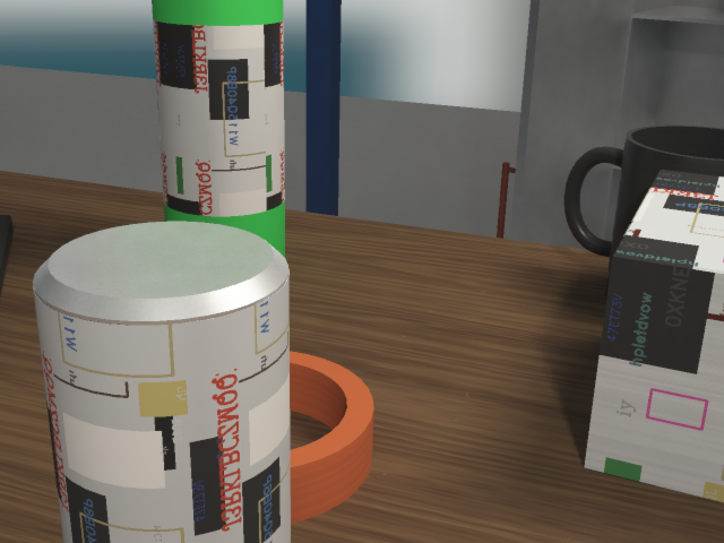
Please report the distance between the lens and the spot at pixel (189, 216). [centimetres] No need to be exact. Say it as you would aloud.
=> Fifty-four centimetres
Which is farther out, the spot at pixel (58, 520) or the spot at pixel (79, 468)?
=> The spot at pixel (58, 520)
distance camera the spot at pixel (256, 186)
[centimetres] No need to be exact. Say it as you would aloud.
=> Fifty-three centimetres
